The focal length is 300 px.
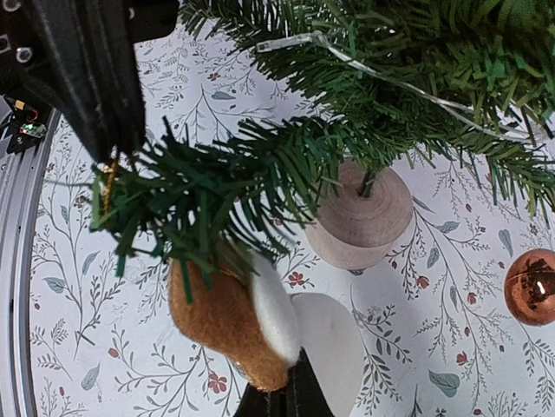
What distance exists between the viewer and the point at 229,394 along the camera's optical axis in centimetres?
18.7

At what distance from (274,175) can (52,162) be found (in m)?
0.368

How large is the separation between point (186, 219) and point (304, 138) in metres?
0.054

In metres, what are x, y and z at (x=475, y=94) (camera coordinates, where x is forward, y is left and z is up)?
(0.079, -0.066, 0.038)

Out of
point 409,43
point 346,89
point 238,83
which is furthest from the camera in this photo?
point 238,83

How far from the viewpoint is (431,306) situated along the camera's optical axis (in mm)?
218

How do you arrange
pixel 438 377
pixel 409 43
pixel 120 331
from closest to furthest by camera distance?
pixel 409 43 < pixel 438 377 < pixel 120 331

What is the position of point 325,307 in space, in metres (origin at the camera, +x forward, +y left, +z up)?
(0.113, -0.019, -0.040)

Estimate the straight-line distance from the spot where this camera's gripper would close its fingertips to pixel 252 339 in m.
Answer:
0.034

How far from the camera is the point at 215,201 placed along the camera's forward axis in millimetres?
75

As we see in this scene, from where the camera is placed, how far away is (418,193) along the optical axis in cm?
27.6

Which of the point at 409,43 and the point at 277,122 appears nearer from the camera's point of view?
the point at 409,43

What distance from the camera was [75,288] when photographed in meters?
0.224

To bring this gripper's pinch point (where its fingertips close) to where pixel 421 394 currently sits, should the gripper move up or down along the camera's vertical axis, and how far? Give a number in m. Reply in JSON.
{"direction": "down", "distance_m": 0.095}

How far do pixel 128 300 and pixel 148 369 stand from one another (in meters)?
0.062

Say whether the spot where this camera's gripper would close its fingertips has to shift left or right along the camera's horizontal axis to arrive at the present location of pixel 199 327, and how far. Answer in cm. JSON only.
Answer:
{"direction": "left", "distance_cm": 1.9}

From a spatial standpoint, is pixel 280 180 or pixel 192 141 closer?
pixel 280 180

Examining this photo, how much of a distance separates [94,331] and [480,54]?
303 mm

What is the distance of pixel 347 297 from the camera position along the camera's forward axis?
0.740 feet

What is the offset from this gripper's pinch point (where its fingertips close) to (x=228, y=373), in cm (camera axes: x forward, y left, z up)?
(10.2, 3.9, -7.2)

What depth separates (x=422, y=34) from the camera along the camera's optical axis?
0.267ft

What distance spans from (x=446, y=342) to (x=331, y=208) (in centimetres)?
15.0

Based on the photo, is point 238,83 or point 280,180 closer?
point 280,180

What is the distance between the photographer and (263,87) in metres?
0.361

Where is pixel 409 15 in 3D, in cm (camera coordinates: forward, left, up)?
(7.6, -4.3, 6.2)

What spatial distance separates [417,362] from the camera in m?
0.195

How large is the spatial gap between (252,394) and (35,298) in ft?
0.933
